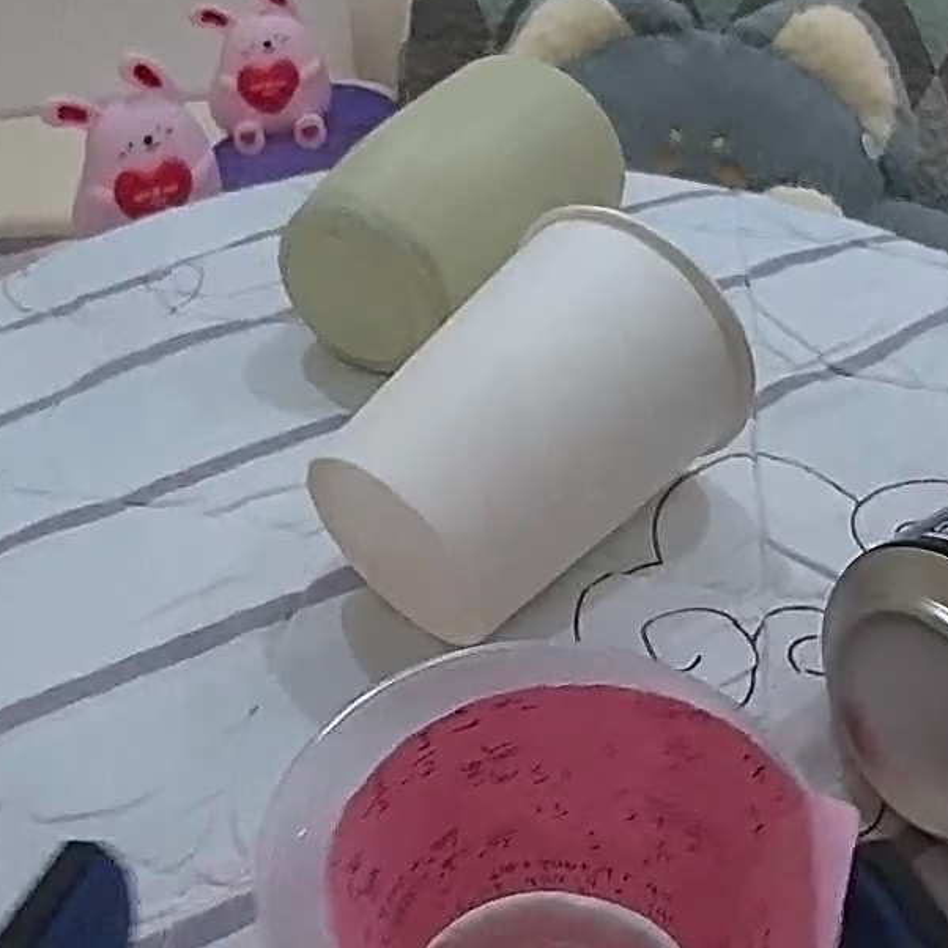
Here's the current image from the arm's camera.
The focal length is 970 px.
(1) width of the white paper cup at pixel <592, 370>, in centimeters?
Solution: A gripper closing on the white paper cup at pixel <592, 370> needs an opening of about 5.7cm.
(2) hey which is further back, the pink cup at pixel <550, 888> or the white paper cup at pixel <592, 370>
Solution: From the camera's viewpoint, the farther of the pink cup at pixel <550, 888> and the white paper cup at pixel <592, 370> is the white paper cup.
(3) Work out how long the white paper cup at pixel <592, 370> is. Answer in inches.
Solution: Based on the photo, the length of the white paper cup at pixel <592, 370> is estimated at 4.0in.
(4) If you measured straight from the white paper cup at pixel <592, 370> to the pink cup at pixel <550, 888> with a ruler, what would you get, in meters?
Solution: distance from the white paper cup at pixel <592, 370> to the pink cup at pixel <550, 888> is roughly 0.104m
